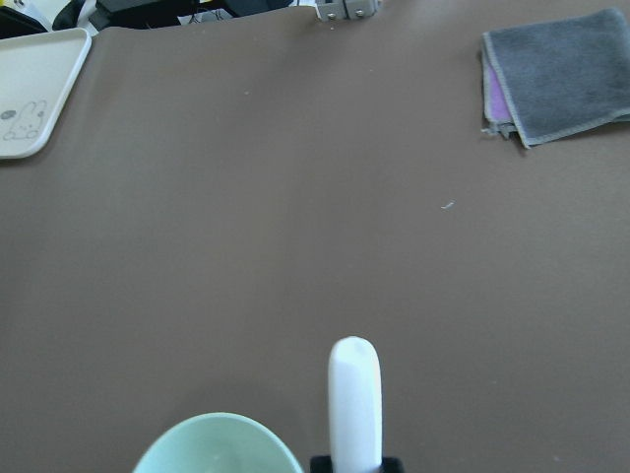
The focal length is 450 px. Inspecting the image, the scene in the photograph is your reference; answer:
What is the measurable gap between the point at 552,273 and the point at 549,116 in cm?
14.1

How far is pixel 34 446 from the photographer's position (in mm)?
396

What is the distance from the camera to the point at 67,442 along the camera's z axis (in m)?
0.389

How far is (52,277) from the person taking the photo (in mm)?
476

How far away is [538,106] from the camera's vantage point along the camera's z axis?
39.6cm

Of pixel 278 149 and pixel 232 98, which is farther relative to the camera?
pixel 232 98

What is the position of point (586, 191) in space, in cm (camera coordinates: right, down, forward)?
(21.4, -3.4, 36.0)

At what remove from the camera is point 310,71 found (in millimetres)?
501

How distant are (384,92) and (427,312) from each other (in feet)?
0.759

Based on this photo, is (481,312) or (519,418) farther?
(481,312)

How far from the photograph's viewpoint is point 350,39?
0.505 m

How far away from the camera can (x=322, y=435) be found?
1.103ft

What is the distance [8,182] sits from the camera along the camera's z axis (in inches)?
22.16

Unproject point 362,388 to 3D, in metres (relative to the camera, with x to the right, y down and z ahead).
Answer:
(0.014, 0.048, 0.141)

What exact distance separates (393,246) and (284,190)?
123 mm

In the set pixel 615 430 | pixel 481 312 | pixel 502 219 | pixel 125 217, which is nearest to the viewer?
pixel 615 430

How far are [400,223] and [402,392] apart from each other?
139 millimetres

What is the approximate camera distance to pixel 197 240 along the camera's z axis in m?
0.444

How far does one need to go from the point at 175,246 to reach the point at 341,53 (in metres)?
0.273

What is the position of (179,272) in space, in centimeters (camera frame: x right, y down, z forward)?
(-13.0, 3.6, 43.4)

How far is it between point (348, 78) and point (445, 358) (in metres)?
0.301

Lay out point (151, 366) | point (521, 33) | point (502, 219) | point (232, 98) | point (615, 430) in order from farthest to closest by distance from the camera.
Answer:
1. point (232, 98)
2. point (521, 33)
3. point (151, 366)
4. point (502, 219)
5. point (615, 430)

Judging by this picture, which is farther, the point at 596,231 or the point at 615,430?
the point at 596,231
